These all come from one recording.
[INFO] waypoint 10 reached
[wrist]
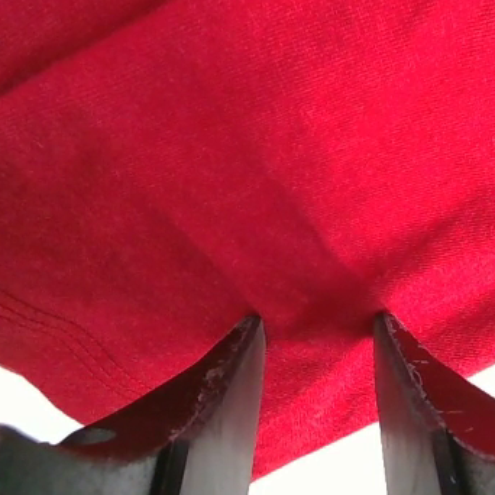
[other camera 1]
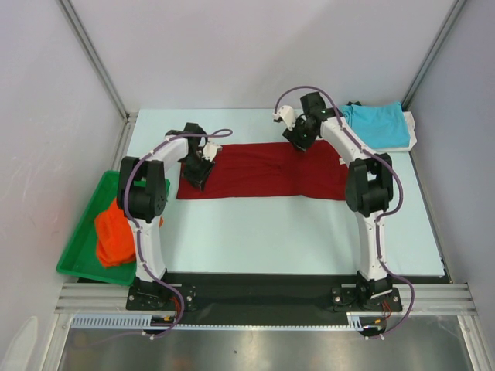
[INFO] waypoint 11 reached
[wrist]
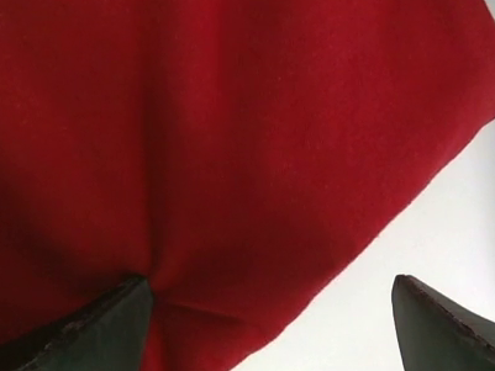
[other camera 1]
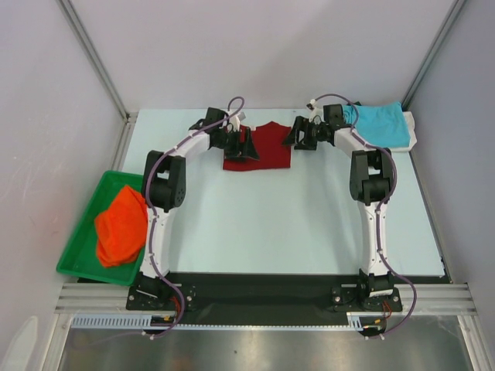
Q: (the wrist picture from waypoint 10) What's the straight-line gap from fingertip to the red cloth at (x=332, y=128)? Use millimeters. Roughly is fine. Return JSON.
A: {"estimate_mm": 57}
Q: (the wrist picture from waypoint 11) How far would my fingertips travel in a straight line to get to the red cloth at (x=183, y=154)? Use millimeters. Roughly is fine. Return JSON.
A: {"estimate_mm": 48}
